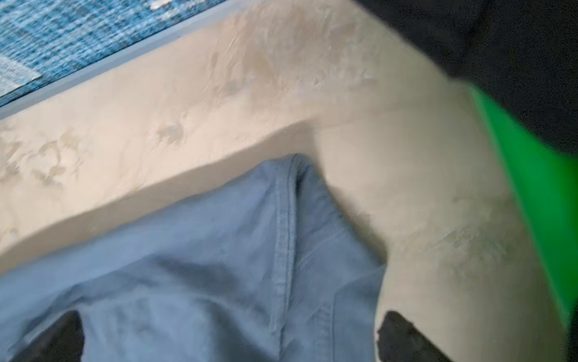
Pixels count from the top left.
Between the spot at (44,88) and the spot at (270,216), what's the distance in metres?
approx. 0.274m
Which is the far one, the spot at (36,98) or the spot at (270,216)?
the spot at (36,98)
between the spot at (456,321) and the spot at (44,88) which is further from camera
the spot at (44,88)
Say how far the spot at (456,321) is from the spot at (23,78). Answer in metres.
approx. 0.393m
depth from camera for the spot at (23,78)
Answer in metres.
approx. 0.261m
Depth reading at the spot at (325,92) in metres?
approx. 0.203m
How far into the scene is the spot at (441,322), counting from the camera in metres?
approx. 0.185m
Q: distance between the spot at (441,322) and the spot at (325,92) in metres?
approx. 0.135m
